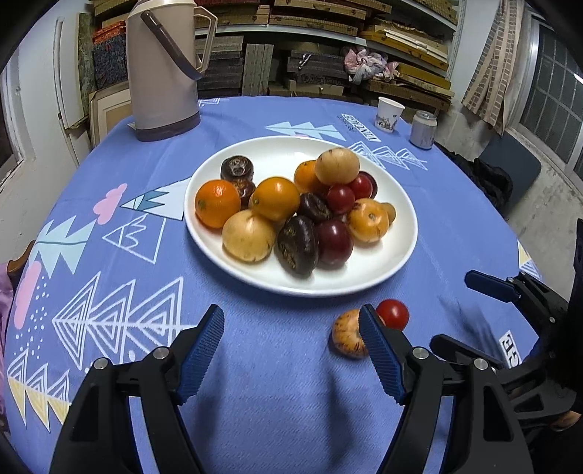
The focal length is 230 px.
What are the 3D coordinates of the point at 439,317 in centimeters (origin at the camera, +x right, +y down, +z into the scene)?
(15.3, 8.0, 18.7)

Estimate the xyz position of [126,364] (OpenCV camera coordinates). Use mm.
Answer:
(-70, 53, 66)

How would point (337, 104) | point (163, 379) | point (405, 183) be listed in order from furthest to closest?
point (337, 104) > point (405, 183) > point (163, 379)

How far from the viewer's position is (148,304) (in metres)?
0.17

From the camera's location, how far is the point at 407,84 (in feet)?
3.66

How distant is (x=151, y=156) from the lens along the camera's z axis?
338 millimetres

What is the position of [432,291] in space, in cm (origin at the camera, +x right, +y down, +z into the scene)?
(15.3, 5.7, 20.8)

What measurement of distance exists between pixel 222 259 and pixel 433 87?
1762mm

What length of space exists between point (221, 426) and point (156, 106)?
1.654ft

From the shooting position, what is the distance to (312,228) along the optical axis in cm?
17.9

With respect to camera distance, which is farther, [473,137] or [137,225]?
[473,137]

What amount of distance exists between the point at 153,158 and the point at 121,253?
0.710ft

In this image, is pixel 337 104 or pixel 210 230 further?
pixel 337 104

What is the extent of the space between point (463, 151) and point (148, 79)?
188.1 centimetres

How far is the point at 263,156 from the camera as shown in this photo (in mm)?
309

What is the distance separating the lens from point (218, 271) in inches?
7.87

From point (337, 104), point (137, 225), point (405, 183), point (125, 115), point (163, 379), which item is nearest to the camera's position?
point (163, 379)

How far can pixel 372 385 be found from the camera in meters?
0.14

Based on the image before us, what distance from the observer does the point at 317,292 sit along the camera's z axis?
0.514ft

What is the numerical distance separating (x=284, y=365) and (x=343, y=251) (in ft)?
0.34

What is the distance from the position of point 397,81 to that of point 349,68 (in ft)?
1.10

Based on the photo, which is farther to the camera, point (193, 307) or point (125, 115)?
point (125, 115)

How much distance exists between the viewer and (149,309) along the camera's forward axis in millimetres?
164
